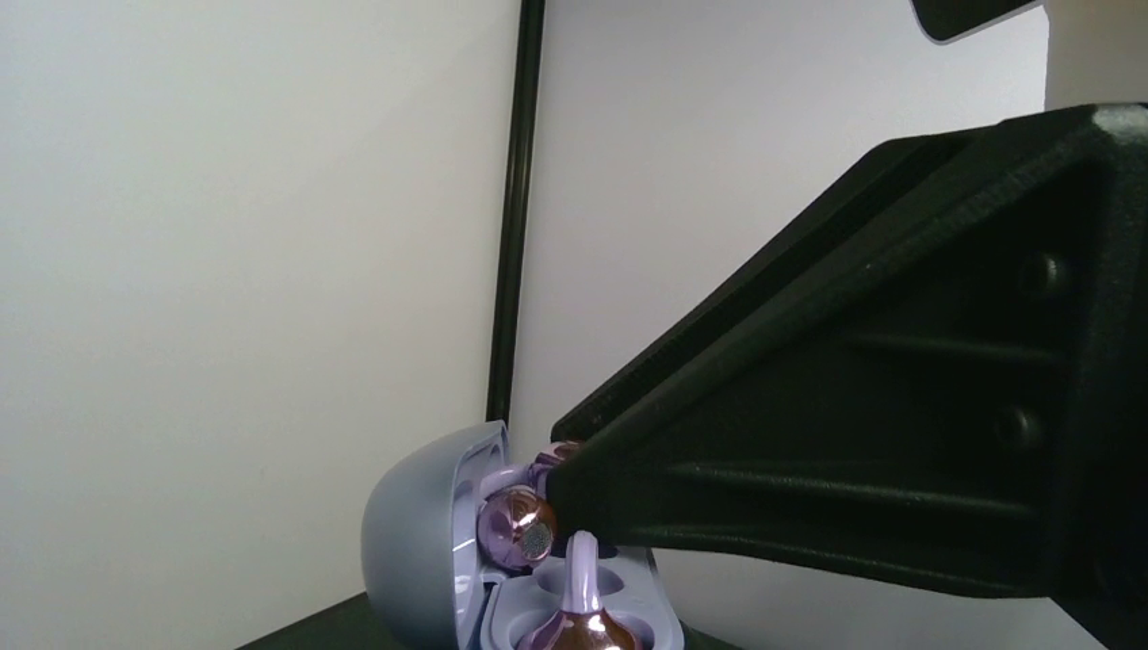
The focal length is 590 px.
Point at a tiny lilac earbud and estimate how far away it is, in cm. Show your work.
Position in the image: (516, 515)
Opposite edges: (487, 500), (545, 558)
Apparent size = √((545 − 487)² + (558 − 500)²) = 82 px
True size ≈ 1.4 cm
Depth = focal length × true size / apparent size = 590 × 1.4 / 82 = 10.1 cm
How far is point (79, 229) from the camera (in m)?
0.493
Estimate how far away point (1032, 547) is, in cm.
8.3
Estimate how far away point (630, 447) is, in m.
0.098
